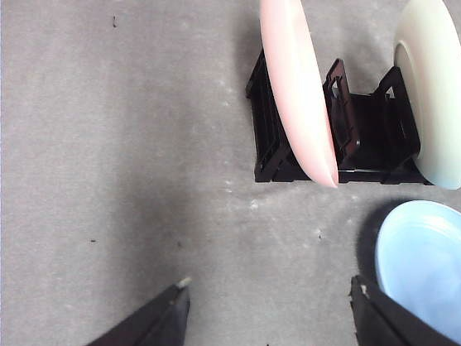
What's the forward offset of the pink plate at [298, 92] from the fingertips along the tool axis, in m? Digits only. 0.193
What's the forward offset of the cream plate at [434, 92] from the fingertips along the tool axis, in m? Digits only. 0.222
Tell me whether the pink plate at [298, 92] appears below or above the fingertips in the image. above
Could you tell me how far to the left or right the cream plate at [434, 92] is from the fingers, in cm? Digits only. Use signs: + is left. -13.6
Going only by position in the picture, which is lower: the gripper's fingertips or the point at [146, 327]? the point at [146, 327]
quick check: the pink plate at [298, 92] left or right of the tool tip right
